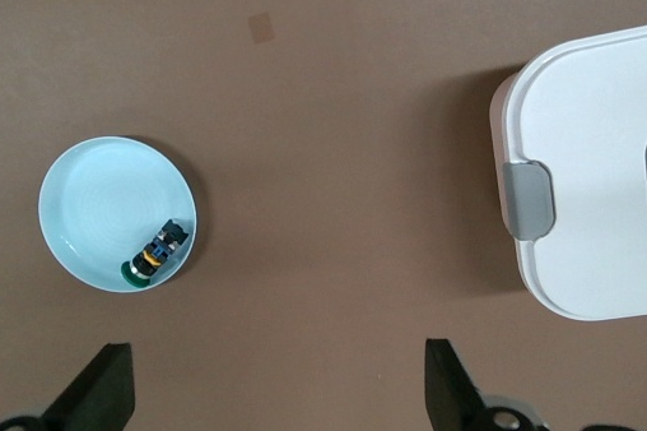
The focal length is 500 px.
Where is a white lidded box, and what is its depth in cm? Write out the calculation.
Location: (615, 182)
Edge pixels: (603, 35), (603, 320)
Apparent size = 320 - 35 = 285 px
Real size ≈ 23.3 cm
Depth = focal length * real size / apparent size = 500 * 23.3 / 285 = 40.9 cm
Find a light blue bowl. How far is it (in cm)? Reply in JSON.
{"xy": [94, 214], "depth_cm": 57.9}
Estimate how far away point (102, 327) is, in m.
0.607
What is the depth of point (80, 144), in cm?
54.7
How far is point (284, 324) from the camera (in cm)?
59.5
